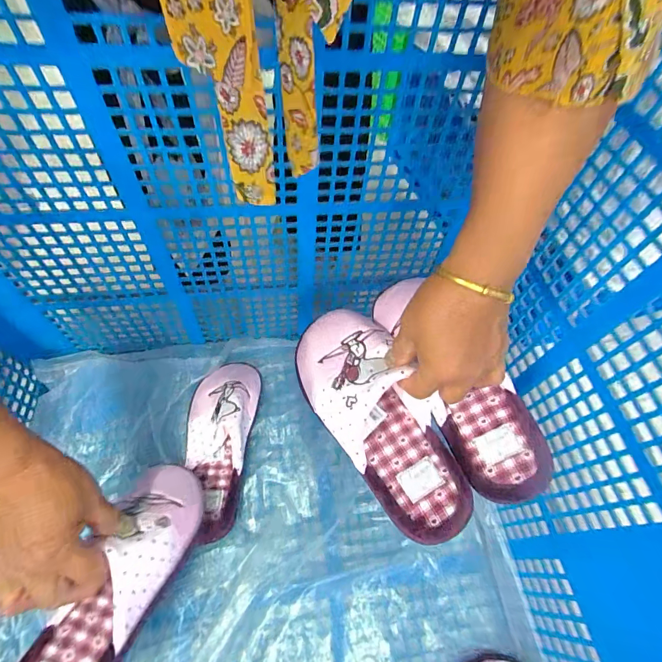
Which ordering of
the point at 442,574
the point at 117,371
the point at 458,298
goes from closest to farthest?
the point at 458,298 → the point at 442,574 → the point at 117,371

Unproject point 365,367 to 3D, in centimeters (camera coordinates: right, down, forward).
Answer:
(3.3, 3.5, 35.9)

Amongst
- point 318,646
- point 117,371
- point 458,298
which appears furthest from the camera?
point 117,371

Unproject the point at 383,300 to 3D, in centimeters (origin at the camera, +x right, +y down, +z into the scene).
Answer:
(6.3, -3.7, 44.2)

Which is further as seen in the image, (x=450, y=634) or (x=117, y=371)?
(x=117, y=371)

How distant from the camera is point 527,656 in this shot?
42.2cm

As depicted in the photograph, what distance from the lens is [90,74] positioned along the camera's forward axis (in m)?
0.277

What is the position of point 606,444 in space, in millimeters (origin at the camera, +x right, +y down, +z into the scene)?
(238, 98, 319)

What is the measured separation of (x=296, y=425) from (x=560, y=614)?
0.370 m

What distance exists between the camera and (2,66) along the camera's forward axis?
0.267 metres

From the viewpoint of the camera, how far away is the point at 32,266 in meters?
0.427

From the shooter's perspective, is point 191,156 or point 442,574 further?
point 442,574

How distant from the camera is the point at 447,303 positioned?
27.5cm

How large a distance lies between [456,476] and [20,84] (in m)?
0.466

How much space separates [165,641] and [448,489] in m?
0.370

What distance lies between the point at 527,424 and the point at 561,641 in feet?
0.820

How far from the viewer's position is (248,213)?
15.83 inches

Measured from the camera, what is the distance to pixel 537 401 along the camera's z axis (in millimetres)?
396

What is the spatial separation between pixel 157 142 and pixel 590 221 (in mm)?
380

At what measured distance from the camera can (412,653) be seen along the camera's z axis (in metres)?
0.433

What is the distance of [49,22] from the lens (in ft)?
0.815

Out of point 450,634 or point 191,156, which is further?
point 450,634

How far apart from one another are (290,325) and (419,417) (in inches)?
11.47
